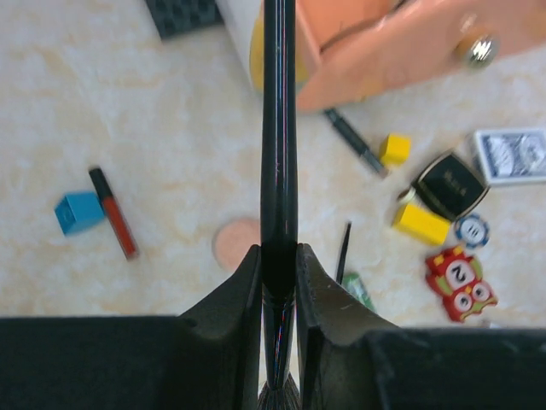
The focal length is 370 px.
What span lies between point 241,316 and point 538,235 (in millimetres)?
454

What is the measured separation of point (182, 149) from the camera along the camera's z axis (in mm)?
408

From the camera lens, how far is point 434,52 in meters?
0.209

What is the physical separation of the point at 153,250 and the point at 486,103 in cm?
43.2

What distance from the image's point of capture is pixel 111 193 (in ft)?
1.245

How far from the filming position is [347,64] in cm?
19.8

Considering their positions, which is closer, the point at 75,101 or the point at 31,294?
the point at 31,294

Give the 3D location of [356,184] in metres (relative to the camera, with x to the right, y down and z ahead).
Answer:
(0.093, -0.022, 0.411)

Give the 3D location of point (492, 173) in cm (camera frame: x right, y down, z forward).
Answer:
(24.7, -3.5, 40.6)

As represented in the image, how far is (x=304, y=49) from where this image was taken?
8.56 inches

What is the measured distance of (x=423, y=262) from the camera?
0.392 meters

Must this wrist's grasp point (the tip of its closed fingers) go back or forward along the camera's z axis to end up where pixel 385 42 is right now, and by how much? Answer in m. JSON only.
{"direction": "forward", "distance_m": 0.039}

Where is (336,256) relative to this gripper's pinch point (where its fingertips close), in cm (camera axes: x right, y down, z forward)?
(6.4, 3.5, 23.8)

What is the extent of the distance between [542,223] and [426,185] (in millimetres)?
151

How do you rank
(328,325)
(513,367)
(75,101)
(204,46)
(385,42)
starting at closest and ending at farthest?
(513,367), (328,325), (385,42), (75,101), (204,46)

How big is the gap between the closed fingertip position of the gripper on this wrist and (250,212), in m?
0.246

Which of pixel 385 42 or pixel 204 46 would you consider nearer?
pixel 385 42

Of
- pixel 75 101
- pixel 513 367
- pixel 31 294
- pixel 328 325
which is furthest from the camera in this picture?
pixel 75 101

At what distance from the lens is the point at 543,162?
0.415m

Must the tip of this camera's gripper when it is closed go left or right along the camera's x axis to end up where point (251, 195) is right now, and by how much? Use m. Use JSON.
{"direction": "left", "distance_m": 0.027}

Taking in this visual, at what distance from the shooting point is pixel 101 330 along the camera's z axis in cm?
3.3

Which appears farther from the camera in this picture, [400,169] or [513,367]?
[400,169]

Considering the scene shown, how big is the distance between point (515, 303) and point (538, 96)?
0.886 ft

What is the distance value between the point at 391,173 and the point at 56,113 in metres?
0.379

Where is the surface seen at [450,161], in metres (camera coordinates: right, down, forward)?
(0.198, -0.049, 0.406)

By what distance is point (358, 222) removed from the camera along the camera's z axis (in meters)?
0.399

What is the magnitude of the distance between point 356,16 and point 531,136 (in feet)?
1.004
